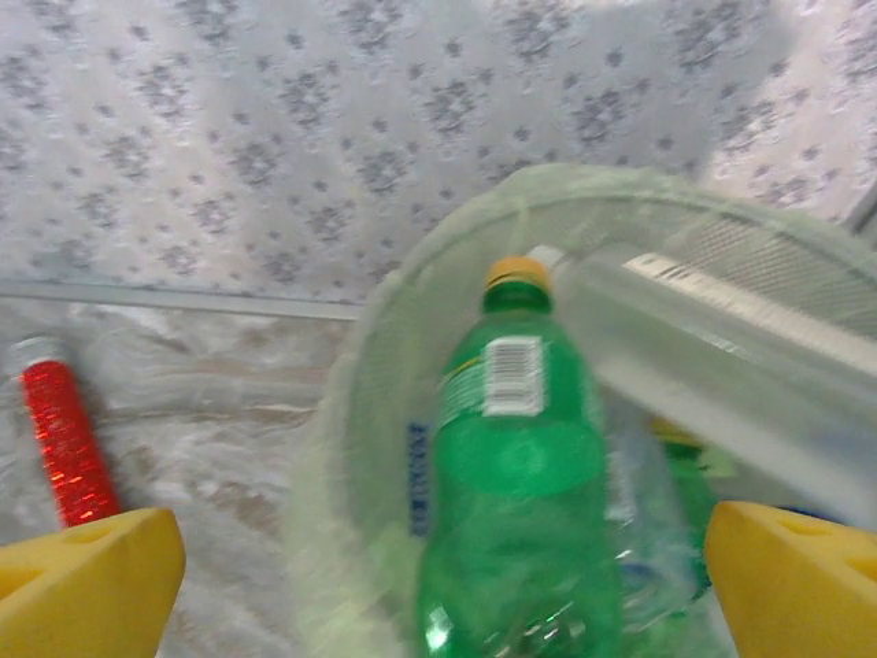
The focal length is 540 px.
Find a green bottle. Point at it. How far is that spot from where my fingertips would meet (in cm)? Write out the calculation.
Where the fingertips would meet: at (446, 532), depth ≈ 9.3 cm
Green bottle: at (518, 581), depth ≈ 14.3 cm
Forward = object depth − fingertip depth = 14.3 − 9.3 = 5.0 cm
Right of the fingertips ≈ 2.0 cm
Down from the fingertips ≈ 3.2 cm
Total distance = √(forward² + right² + down²) = √(5.0² + 2.0² + 3.2²) = 6.3 cm
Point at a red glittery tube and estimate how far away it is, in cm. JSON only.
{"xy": [37, 359], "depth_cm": 48.8}
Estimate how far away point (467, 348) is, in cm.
19.8
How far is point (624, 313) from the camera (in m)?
0.244
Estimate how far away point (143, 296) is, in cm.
59.7
